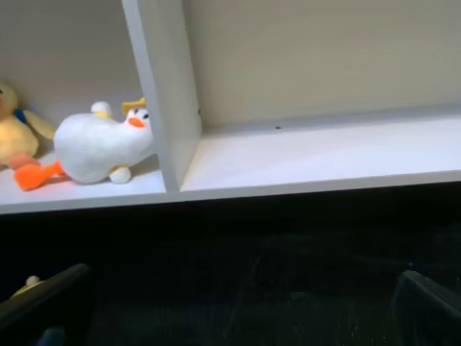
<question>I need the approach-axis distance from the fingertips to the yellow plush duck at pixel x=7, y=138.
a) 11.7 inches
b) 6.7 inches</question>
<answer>a</answer>
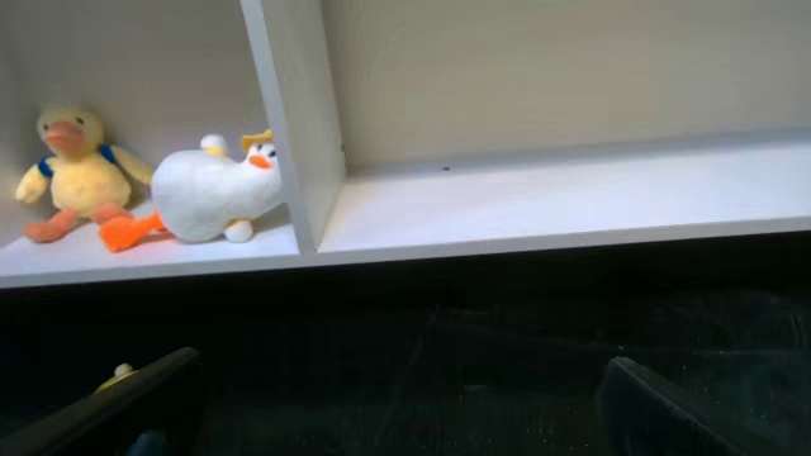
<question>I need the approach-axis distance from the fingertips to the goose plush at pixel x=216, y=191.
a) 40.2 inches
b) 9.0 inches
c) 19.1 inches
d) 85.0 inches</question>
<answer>b</answer>
